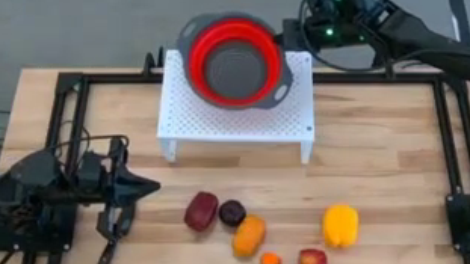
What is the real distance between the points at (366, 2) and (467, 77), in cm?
20.1
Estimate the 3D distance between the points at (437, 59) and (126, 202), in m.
0.581
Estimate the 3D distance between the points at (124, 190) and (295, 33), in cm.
40.4
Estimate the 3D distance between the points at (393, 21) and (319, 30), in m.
0.141
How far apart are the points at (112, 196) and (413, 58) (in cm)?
55.8
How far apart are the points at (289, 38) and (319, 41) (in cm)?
7.3
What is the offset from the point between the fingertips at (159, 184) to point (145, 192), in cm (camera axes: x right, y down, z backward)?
-2.4, 1.3, 0.3
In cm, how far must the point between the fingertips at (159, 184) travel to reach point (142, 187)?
3.0
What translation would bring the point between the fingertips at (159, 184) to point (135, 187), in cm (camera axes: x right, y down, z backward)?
-4.0, 0.4, 1.3
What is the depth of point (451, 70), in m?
0.743
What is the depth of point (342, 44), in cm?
86.7
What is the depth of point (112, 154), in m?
0.882
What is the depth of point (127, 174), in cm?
85.9
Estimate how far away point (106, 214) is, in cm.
80.9
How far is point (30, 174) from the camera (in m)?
0.777
